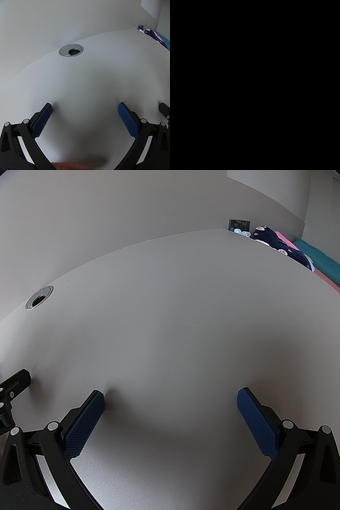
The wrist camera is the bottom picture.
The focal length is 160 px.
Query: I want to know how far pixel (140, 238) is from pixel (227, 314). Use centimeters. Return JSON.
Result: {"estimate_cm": 28.3}
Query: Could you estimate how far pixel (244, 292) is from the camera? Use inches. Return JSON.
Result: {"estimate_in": 7.5}
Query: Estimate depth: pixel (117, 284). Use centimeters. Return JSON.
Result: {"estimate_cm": 20.3}
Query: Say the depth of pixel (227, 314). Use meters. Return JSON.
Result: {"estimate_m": 0.163}
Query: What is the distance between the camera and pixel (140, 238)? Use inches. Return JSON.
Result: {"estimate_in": 12.2}
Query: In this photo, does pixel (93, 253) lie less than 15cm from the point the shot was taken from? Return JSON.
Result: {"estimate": false}
